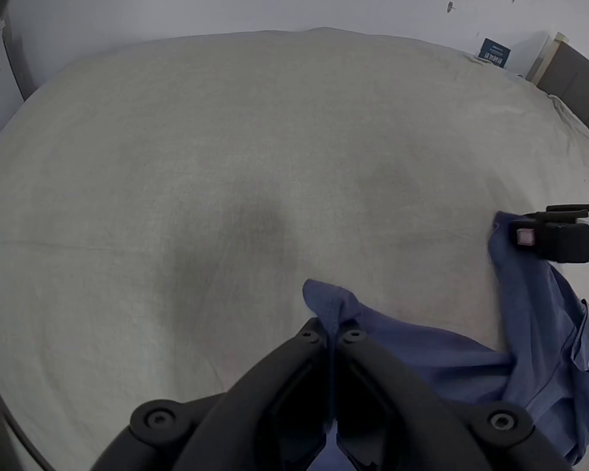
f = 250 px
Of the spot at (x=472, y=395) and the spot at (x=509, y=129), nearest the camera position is the spot at (x=472, y=395).
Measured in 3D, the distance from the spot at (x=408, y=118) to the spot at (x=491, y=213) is 7 in.
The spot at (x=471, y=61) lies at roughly 21 in from the camera.
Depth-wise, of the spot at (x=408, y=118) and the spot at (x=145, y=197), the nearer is the spot at (x=145, y=197).
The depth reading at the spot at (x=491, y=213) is 9 in.
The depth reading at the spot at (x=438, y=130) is 12 in.
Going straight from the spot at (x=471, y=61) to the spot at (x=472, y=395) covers 37 in.
